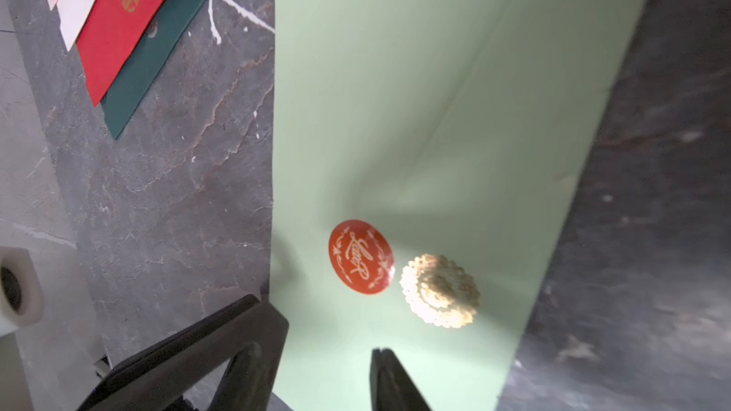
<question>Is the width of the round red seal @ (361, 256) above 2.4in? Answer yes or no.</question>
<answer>no</answer>
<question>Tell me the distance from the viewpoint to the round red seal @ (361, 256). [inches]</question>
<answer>5.0</answer>
